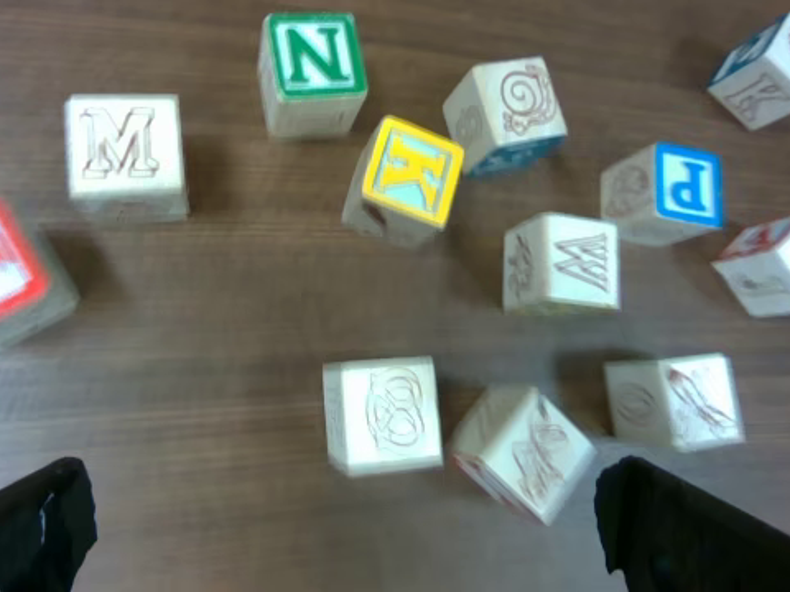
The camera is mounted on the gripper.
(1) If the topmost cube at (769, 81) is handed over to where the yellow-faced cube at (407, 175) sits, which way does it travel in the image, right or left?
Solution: left
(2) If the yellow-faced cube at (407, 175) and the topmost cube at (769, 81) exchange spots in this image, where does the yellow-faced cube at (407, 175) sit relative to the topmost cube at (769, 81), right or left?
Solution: right
